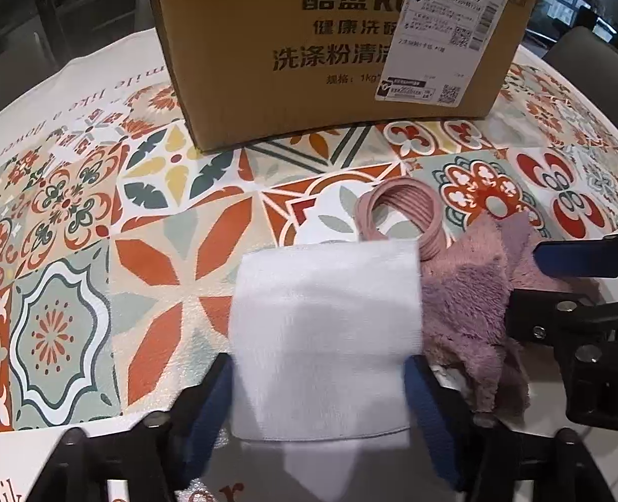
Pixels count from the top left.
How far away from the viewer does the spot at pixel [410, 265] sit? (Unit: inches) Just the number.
4.8
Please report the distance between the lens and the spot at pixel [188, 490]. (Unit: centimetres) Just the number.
9.0
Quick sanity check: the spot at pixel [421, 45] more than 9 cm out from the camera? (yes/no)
Yes
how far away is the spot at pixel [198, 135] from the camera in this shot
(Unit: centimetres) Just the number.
16.8
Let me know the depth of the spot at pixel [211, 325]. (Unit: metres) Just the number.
0.127
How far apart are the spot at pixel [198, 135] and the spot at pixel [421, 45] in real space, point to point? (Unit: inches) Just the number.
5.6
